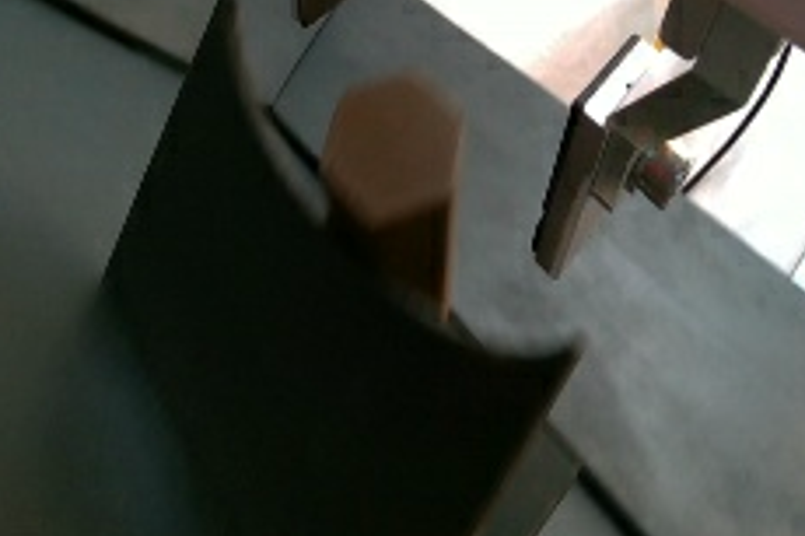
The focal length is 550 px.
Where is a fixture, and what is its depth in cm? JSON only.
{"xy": [288, 341], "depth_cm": 12.5}
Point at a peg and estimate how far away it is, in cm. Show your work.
Location: (404, 176)
Opposite edges: (332, 192), (454, 199)
Size in pixels = √((454 - 332)² + (199 - 192)²) = 122 px
True size ≈ 2.6 cm
Depth = focal length · true size / size in pixels = 550 · 2.6 / 122 = 11.7 cm
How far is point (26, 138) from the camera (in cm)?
19.4
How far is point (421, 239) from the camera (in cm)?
11.9
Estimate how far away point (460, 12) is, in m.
0.625
